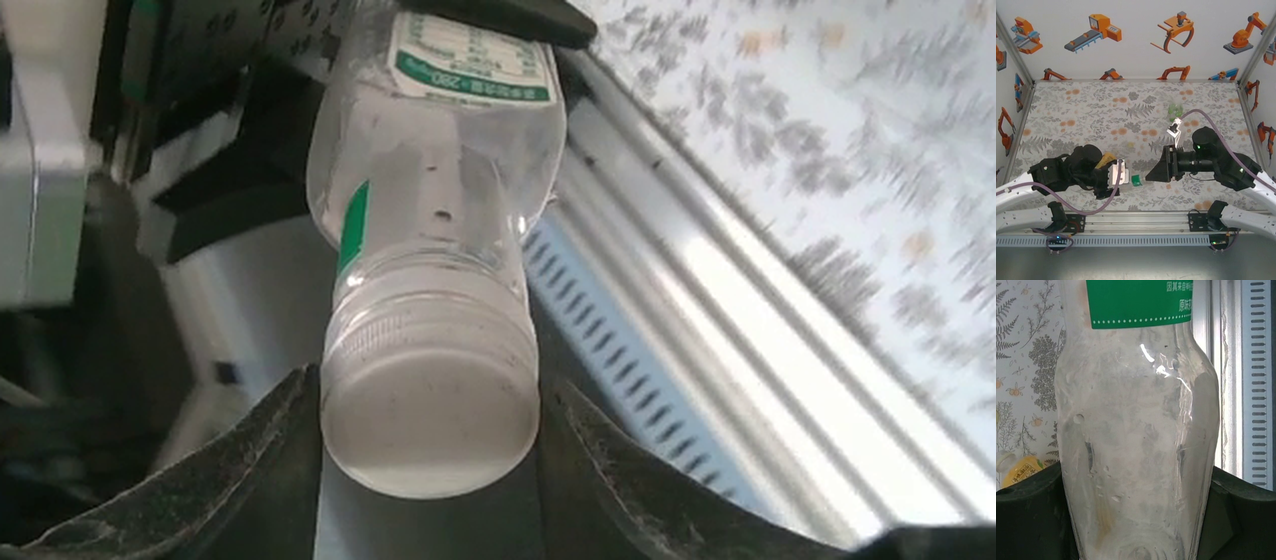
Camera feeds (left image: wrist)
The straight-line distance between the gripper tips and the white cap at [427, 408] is 1.4cm.
